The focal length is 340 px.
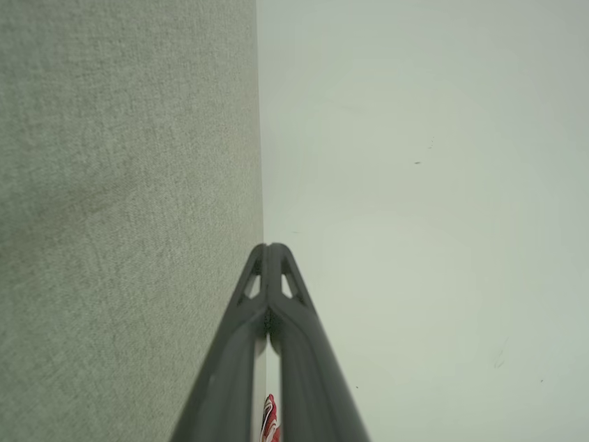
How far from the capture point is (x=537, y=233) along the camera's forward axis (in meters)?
0.47

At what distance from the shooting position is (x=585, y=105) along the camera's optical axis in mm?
422

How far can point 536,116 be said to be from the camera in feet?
1.42

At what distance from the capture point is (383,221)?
51.2 cm

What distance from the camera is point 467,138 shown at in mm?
461

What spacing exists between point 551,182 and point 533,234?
7.0 cm

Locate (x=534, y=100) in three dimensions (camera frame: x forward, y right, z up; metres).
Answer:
(0.432, 0.287, 0.144)

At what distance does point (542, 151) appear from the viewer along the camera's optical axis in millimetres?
438

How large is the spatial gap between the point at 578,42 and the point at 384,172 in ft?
0.84

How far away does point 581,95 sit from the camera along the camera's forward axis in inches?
16.58

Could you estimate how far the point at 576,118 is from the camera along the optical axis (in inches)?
16.78

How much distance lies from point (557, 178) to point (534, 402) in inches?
13.44

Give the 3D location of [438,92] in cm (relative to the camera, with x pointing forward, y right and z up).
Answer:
(46.5, 18.5, 16.7)

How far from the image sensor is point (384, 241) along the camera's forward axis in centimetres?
52.3

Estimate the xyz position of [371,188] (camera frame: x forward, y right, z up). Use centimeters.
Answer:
(50.5, 10.9, 4.6)
